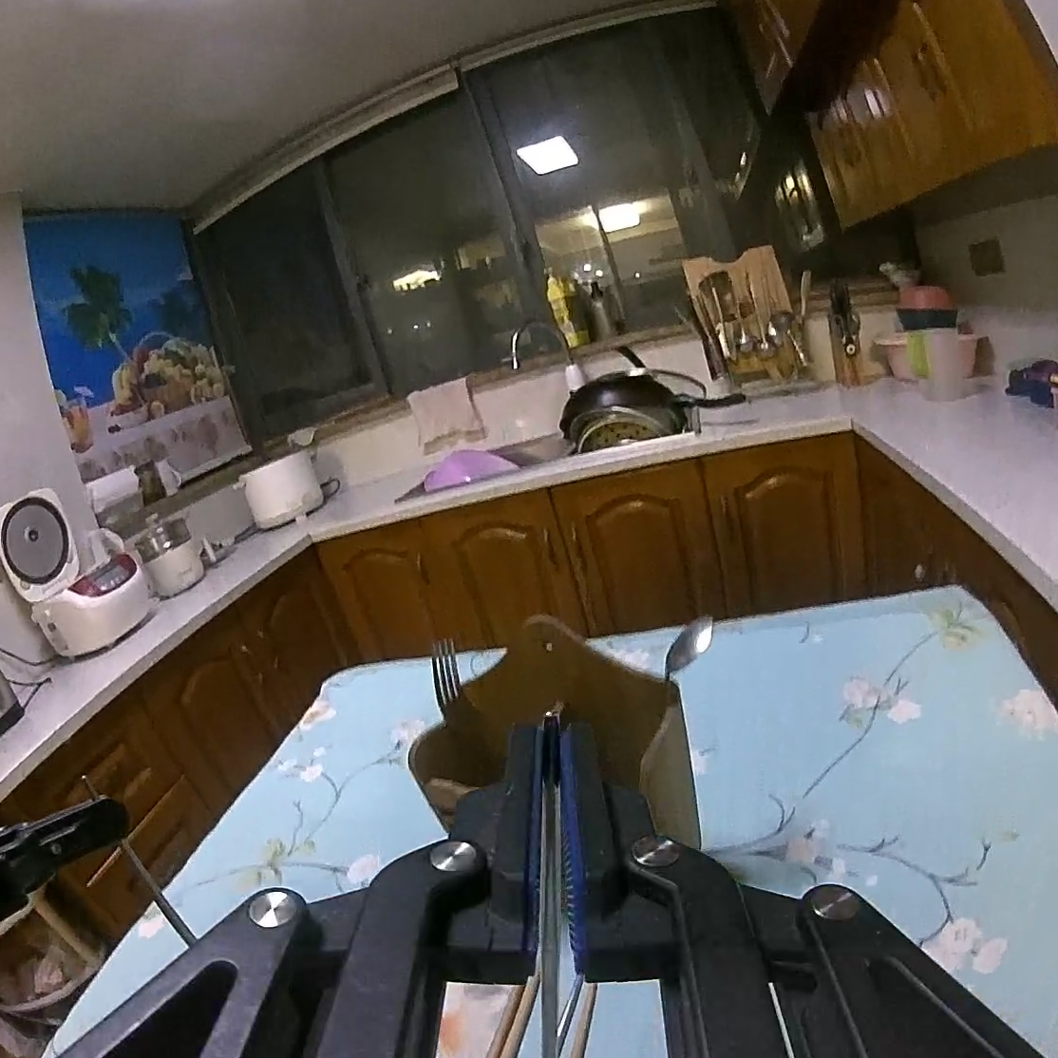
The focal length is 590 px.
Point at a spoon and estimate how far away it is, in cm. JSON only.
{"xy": [687, 648], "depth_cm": 29.8}
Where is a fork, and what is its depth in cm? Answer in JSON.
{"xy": [445, 678], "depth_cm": 35.3}
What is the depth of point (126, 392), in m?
1.59
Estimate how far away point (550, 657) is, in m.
0.33
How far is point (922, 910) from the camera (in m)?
0.25
